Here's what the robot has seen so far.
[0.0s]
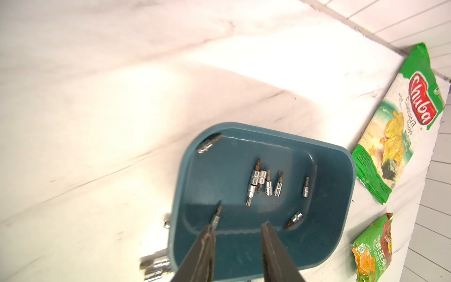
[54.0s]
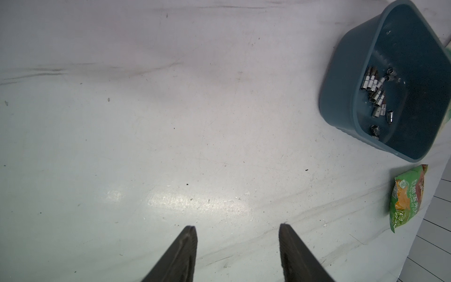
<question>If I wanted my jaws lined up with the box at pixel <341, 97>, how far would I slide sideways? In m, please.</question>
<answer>right: 0.149 m</answer>
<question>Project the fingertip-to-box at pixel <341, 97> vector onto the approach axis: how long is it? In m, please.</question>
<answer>0.151 m</answer>
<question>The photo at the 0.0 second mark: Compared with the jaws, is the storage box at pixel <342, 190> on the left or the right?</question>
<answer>right</answer>
